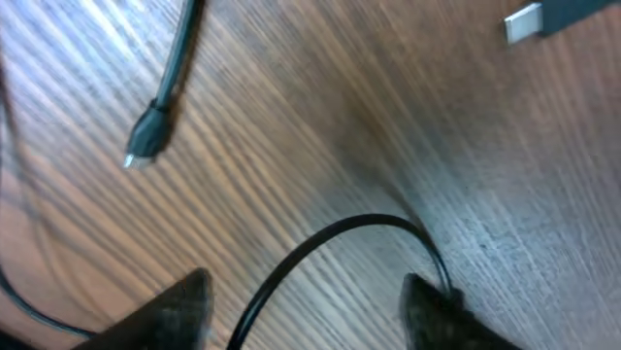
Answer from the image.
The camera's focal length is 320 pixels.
- Along the viewing direction, how far away is the plug seen at (146, 146)? No need to be exact.
- about 4 in
- What's the spatial distance between point (497, 266) and point (138, 207)? No need to be exact.
- about 6 in
- Find the distance between point (492, 17) and the camera. No need to be exact.
- about 3 in
- How far back from the lens is point (199, 183)? No need to be exact.
- about 5 in
- Determine whether point (497, 266) is positioned at a distance of less than 3 in from the camera. Reply YES or NO.
- NO
- Distance of point (447, 132) from the lens? No need to be exact.
- about 4 in
- how far away is point (138, 207) from the camera in this shot
No need to be exact.
- about 5 in
- Point (199, 183) is how far from the plug seen at (146, 146)? No need to be exact.
- about 1 in
